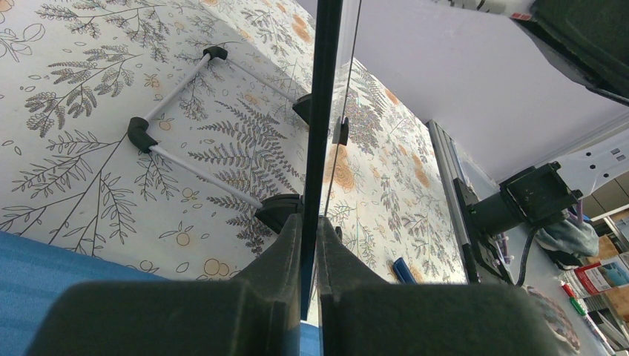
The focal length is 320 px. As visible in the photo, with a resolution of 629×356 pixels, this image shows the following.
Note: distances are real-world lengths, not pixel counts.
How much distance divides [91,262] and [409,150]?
514 millimetres

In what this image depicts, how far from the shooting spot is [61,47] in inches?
8.47

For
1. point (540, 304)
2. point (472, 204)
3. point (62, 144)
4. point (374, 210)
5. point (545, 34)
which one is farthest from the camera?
point (472, 204)

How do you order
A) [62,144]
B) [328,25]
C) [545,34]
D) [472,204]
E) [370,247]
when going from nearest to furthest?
1. [328,25]
2. [545,34]
3. [62,144]
4. [370,247]
5. [472,204]

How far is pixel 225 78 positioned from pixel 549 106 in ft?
2.50

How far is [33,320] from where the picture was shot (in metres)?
0.13

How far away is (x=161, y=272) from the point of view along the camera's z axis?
0.18 m

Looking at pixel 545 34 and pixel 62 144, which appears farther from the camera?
pixel 62 144

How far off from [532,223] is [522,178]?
71 millimetres

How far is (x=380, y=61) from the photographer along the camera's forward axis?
713 millimetres

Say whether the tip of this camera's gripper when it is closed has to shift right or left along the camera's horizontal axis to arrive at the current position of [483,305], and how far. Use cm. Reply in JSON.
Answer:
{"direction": "right", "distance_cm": 1.9}

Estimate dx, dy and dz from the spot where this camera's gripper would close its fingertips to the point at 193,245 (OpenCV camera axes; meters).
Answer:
(-0.075, 0.022, 0.051)

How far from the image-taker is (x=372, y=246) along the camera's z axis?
1.082 ft

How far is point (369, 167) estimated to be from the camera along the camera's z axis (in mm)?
427

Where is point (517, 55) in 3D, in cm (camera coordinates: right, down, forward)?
(43.0, -26.8, 67.4)

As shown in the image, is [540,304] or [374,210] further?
[540,304]

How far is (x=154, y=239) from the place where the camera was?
7.31 inches

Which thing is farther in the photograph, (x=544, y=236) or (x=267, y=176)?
(x=544, y=236)

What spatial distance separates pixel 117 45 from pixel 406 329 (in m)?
0.30

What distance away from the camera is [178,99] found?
26.1 centimetres

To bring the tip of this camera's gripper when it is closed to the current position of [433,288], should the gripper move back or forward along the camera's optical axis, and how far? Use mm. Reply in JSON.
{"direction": "back", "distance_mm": 116}

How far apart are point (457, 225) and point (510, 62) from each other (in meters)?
0.41

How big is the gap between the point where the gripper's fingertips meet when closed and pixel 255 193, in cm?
12.2

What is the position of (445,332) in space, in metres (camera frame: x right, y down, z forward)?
(0.012, 0.015, 0.031)

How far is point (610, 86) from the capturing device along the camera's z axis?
5.37 inches

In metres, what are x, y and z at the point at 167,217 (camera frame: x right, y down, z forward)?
(-0.093, 0.023, 0.199)

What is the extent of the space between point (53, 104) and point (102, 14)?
11.4 centimetres
